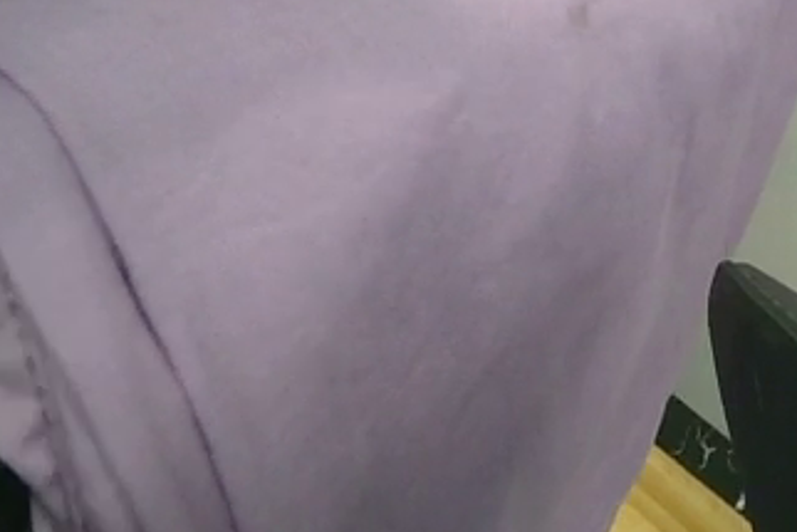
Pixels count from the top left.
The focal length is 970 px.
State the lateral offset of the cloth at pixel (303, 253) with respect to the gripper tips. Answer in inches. 0.7 inches left
